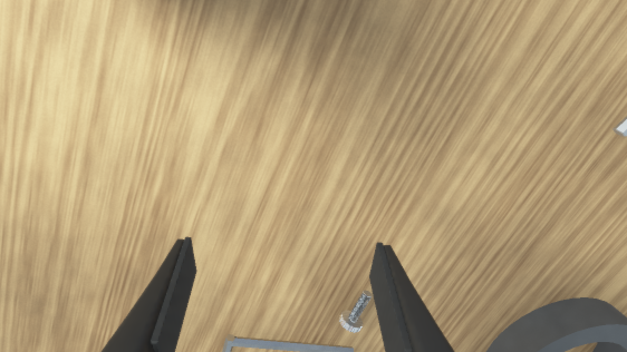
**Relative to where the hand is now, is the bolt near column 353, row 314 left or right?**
Right

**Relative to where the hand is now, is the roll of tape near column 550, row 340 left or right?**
Right

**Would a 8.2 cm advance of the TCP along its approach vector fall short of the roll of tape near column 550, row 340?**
No

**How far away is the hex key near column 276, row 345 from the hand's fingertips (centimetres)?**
Approximately 13.8 cm

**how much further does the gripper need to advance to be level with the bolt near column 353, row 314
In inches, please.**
Approximately 2.1 in

